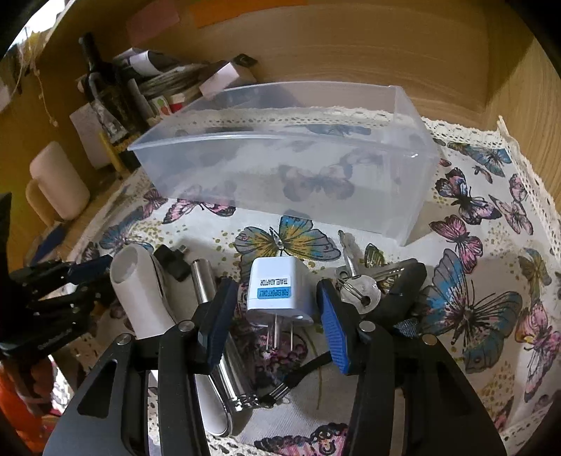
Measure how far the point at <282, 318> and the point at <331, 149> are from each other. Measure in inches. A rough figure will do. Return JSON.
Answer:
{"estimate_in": 4}
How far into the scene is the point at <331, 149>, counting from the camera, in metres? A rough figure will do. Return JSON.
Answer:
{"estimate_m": 0.11}
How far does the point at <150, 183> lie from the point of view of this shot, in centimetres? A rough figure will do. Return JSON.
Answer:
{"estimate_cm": 26}
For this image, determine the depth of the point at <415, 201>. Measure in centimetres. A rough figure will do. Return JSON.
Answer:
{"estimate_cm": 11}
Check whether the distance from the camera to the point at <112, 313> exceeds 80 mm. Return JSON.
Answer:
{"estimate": true}
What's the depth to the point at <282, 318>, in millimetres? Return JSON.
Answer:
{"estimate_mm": 102}
